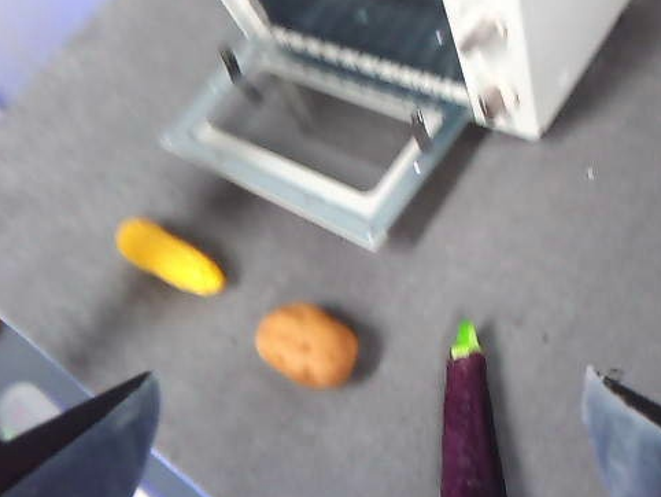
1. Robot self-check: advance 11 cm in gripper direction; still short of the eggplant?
Yes.
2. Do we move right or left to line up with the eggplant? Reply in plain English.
It's right for the eggplant.
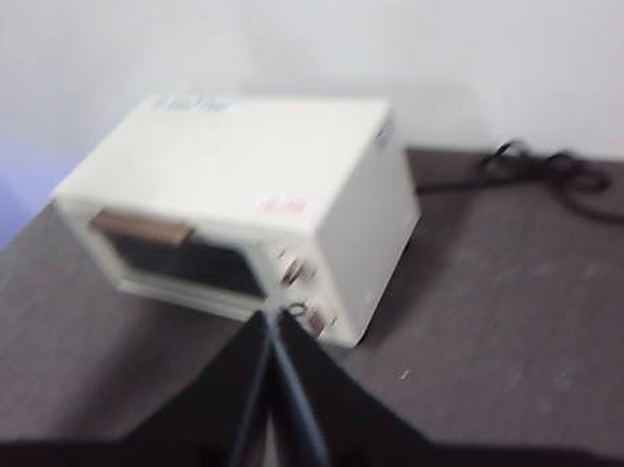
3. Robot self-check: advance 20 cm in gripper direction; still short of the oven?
Yes.
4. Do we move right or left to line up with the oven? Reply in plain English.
It's left for the oven.
